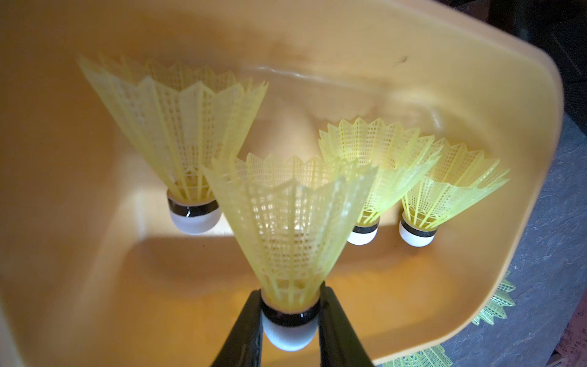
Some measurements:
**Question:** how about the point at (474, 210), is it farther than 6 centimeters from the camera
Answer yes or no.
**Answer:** yes

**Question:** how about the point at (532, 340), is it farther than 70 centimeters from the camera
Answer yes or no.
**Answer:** no

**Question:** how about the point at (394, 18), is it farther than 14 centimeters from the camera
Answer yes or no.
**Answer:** no

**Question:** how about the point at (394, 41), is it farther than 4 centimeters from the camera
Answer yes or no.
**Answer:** yes

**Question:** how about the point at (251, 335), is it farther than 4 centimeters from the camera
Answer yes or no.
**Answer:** yes

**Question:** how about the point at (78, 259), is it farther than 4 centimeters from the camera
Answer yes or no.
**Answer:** yes

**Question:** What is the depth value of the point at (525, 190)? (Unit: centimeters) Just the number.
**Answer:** 12.7

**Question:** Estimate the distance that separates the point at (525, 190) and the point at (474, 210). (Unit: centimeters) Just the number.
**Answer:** 2.9

